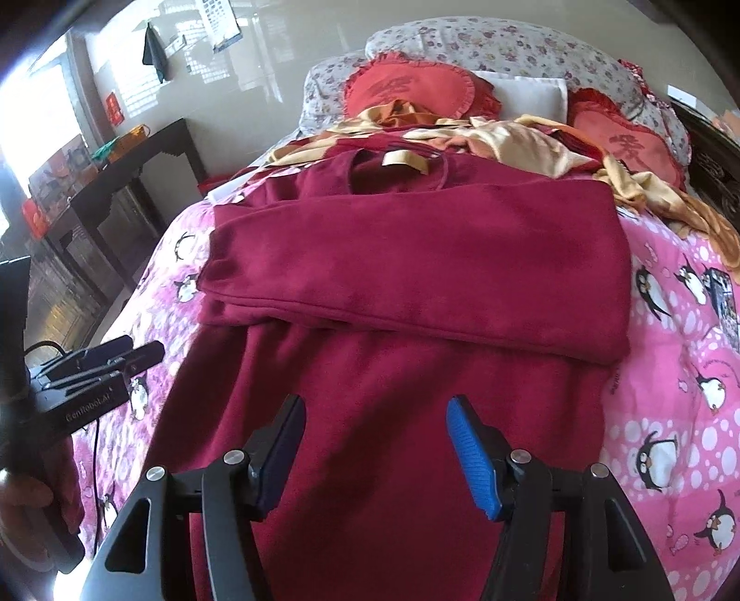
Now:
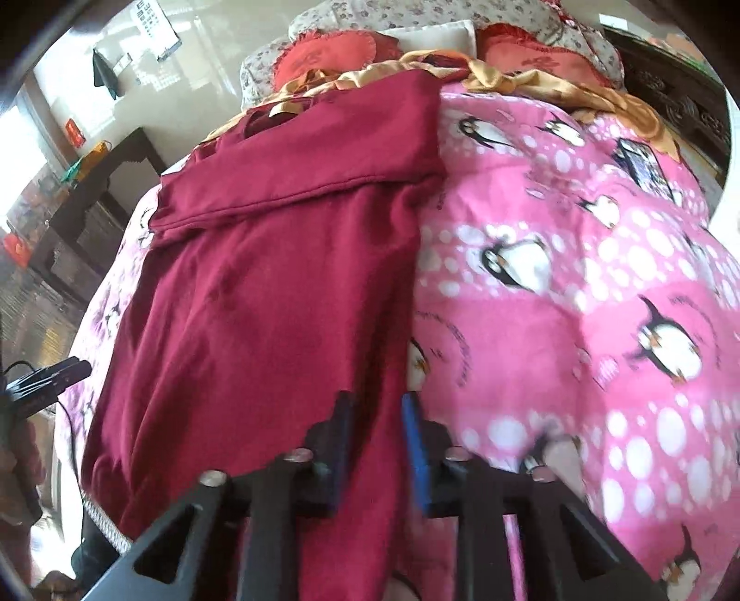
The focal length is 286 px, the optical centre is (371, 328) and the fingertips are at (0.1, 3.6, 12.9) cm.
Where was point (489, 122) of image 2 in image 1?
[651, 273]
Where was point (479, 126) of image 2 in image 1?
[651, 285]
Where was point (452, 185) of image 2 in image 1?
[624, 363]
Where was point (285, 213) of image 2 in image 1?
[428, 347]
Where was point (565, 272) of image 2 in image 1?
[681, 465]
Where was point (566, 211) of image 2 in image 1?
[694, 400]
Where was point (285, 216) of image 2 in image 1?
[429, 352]
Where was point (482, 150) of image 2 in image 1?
[651, 321]
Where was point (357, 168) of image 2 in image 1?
[551, 327]
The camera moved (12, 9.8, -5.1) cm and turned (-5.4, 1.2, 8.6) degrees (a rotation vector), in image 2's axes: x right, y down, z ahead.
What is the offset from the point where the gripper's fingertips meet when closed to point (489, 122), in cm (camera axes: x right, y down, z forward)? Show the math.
In image 1: (651, 273)
Lens distortion: too large to triangulate
Estimated depth ≈ 20.2 cm
Right of the camera ≈ 11.1 cm
Down from the camera ≈ -19.6 cm
From the fingertips = (right, down, depth) − fingertips = (11.1, -19.6, 20.2) − (0.1, 3.6, 12.9) = (11.0, -23.2, 7.3) cm
Would the fingertips close on that exact spot? no
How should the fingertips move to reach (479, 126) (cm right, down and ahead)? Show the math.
In image 1: (651, 285)
Lens distortion: too large to triangulate
Estimated depth ≈ 19.6 cm
Right of the camera ≈ 9.7 cm
Down from the camera ≈ -18.1 cm
From the fingertips = (right, down, depth) − fingertips = (9.7, -18.1, 19.6) − (0.1, 3.6, 12.9) = (9.6, -21.7, 6.7) cm
Would the fingertips close on that exact spot? no
